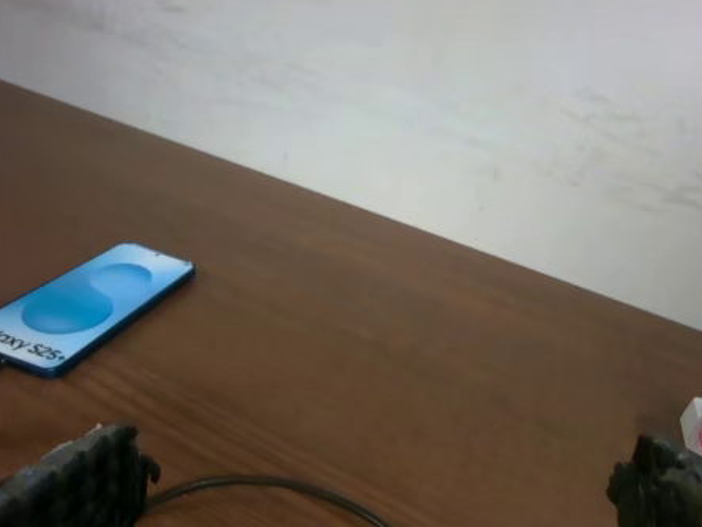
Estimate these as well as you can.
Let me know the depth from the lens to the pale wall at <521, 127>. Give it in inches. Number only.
21.9
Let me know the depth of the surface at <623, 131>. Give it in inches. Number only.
20.3
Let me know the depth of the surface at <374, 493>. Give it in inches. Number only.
11.6
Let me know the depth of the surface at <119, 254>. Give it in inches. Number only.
17.7
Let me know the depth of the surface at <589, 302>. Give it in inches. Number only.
22.3
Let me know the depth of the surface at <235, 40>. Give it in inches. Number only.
25.7
